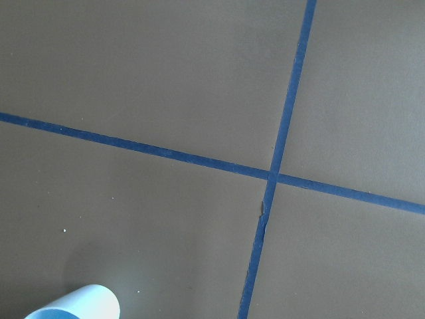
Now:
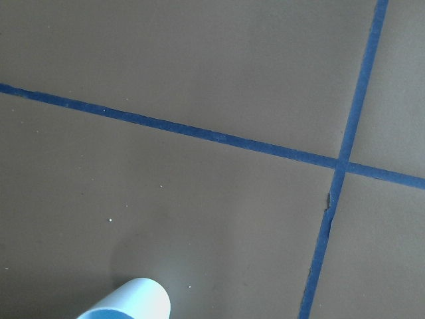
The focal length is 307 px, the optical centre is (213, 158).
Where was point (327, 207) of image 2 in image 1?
[261, 214]
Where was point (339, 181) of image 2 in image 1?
[271, 190]
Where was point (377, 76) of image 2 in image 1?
[301, 99]
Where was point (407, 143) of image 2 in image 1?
[328, 157]
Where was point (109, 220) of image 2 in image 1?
[64, 230]
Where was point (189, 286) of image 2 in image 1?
[138, 291]
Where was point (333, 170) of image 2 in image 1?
[266, 181]
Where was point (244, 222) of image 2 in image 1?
[188, 230]
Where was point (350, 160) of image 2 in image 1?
[280, 172]
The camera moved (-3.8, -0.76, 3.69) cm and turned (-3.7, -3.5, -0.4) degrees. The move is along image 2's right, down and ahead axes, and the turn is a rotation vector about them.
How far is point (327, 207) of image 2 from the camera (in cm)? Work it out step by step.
Match in image 1: (261, 214)
Lens distortion: small
Without the rotation = (261, 214) rotated by (3.7, 3.5, 0.4) degrees = (280, 195)
Disparity in x = 280 - 327 = -47 px
Pixels from centre = 280 - 213 = 67 px
Depth = (focal length × move right - pixels from centre × move ahead) / disparity = (307 × (-3.8) - 67 × 3.69) / (-47) = (-1166.6 - 247.23) / (-47) = -1413.83 / (-47) = 30.1 cm
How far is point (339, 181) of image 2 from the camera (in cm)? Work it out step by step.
Match in image 1: (271, 190)
Lens distortion: small
Without the rotation = (271, 190) rotated by (3.7, 3.5, 0.4) degrees = (290, 171)
Disparity in x = 290 - 339 = -49 px
Pixels from centre = 290 - 213 = 77 px
Depth = (focal length × move right - pixels from centre × move ahead) / disparity = (307 × (-3.8) - 77 × 3.69) / (-49) = (-1166.6 - 284.13) / (-49) = -1450.73 / (-49) = 29.6 cm
